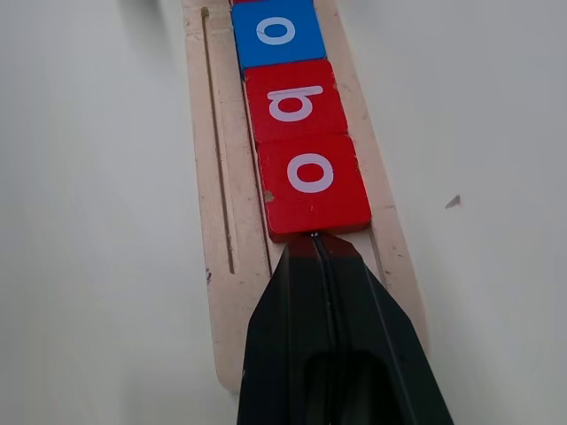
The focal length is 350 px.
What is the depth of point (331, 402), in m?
0.062
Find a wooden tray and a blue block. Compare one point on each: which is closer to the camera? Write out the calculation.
Wooden tray: pixel (241, 254), depth ≈ 10.5 cm
Blue block: pixel (282, 19), depth ≈ 12.9 cm
Compare the depths: 10.5 < 12.9
Answer: wooden tray
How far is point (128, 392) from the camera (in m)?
0.098
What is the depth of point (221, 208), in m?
0.110
